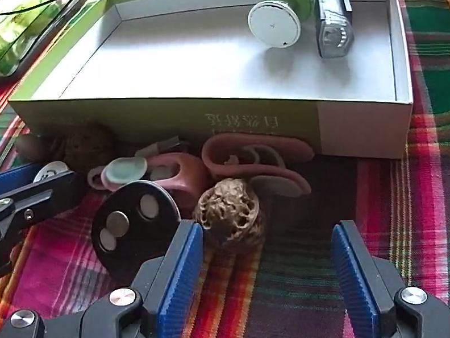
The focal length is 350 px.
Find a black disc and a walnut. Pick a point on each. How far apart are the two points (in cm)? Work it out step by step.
Black disc: at (136, 223), depth ≈ 13.4 cm
Walnut: at (231, 212), depth ≈ 12.3 cm
Difference in the image plane ≈ 4.1 cm
Depth difference = 13.4 - 12.3 = 1.1 cm
Straight-line distance = √(difference in the image plane² + depth difference²) = √(4.1² + 1.1²) = 4.2 cm
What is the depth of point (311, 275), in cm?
12.7
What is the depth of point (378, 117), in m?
0.13
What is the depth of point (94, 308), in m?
0.07
